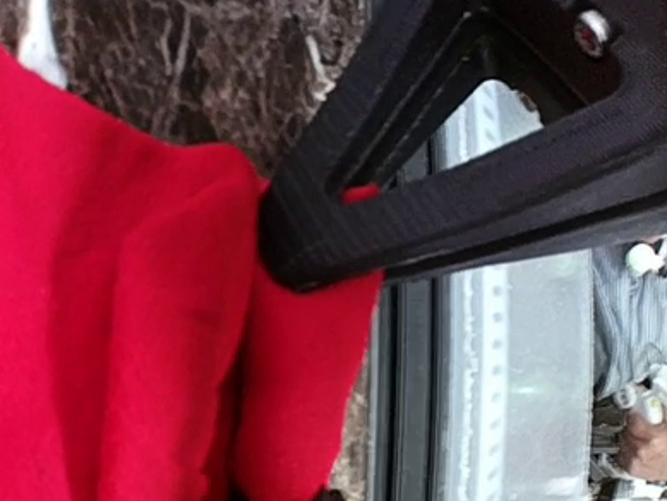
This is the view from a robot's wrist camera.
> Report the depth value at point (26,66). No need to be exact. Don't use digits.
Seven centimetres
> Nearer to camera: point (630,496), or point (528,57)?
Point (528,57)
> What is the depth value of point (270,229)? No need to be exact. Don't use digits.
Ten centimetres
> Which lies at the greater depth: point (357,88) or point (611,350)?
Point (611,350)
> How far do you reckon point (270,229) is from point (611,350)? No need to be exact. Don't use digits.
Ninety-six centimetres
